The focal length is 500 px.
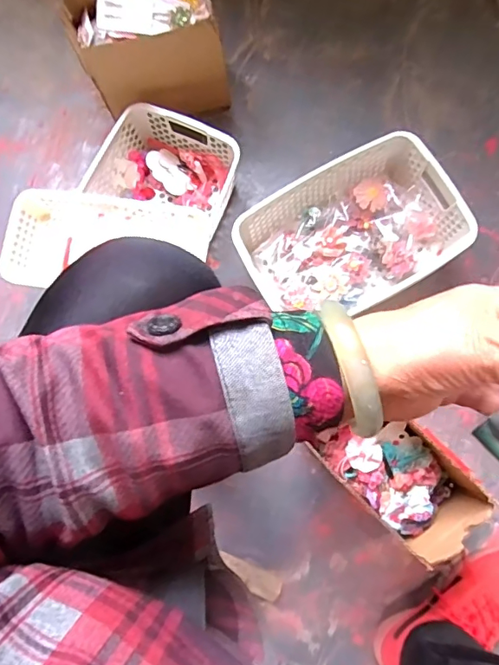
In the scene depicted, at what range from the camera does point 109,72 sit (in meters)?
0.698

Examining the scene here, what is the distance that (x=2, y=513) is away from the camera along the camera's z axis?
22.8 centimetres

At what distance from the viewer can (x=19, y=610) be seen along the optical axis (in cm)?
20.1

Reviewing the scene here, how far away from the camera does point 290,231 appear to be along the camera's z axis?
72.8 centimetres

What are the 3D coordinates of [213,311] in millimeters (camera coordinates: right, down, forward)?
(-18, -11, 246)

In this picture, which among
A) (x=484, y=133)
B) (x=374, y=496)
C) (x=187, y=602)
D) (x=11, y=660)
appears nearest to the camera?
(x=11, y=660)

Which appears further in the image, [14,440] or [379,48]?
[379,48]

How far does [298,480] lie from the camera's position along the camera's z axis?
2.351 feet

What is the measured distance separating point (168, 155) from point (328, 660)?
774mm

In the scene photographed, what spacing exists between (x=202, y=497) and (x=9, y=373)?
550mm

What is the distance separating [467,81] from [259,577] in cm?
83.9

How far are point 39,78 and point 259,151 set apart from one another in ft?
1.313

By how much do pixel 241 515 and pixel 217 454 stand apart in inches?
20.47

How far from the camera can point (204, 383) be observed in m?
0.234

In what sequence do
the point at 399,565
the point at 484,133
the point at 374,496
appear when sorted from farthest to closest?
the point at 484,133 → the point at 399,565 → the point at 374,496

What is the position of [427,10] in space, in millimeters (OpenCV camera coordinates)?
(307, -554, 844)

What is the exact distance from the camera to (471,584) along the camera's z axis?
65.3cm

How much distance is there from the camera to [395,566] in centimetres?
69.4

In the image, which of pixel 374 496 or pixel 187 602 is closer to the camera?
pixel 187 602

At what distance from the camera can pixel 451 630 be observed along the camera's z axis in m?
0.571

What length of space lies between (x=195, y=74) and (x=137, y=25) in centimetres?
10.0

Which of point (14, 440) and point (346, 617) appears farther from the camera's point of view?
point (346, 617)

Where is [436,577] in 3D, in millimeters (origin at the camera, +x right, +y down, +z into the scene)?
(262, 343, 701)
